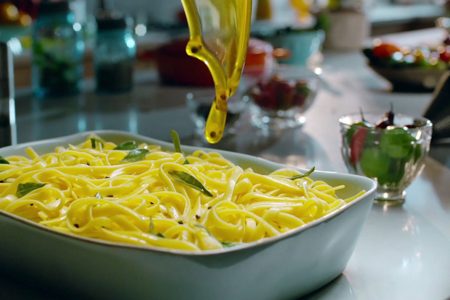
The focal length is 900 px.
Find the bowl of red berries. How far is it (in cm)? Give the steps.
Position in the image: (283, 97)
Endpoints: (251, 122), (319, 71)
Size in pixels = sqrt((319 - 251)**2 + (122 - 71)**2) = 85 px
Physical size ~ 11.3 cm
Depth = focal length * physical size / size in pixels = 900 * 11.3 / 85 = 119.6 cm
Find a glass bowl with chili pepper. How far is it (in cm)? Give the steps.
Position in the image: (385, 149)
Endpoints: (341, 117), (419, 173)
Size in pixels = sqrt((419 - 341)**2 + (173 - 117)**2) = 96 px
Physical size ~ 9.5 cm
Depth = focal length * physical size / size in pixels = 900 * 9.5 / 96 = 89.1 cm
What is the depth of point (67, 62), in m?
1.310
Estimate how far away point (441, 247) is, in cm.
80.0
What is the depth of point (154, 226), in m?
0.708
